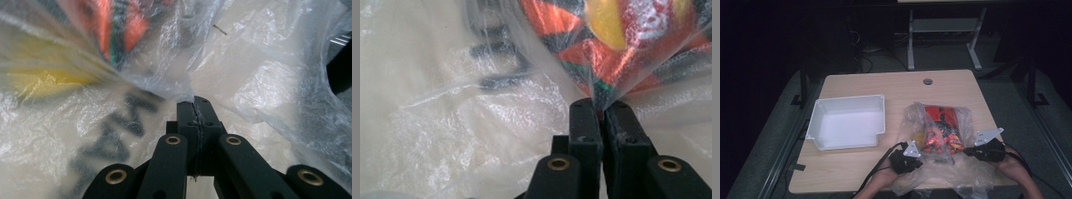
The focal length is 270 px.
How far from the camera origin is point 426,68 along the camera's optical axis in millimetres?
159

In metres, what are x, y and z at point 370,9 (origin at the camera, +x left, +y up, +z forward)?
(0.092, 0.051, 0.164)

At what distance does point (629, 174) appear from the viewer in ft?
0.232

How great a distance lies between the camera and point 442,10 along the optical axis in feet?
0.542

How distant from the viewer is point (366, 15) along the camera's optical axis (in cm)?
16.4

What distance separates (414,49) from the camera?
16.3 centimetres

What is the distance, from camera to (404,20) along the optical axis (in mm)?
166

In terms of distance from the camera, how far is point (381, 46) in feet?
0.533

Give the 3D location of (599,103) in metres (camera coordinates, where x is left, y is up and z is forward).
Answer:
(-0.022, -0.001, 0.093)

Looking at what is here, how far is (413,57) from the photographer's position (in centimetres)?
16.3

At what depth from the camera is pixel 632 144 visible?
70 mm
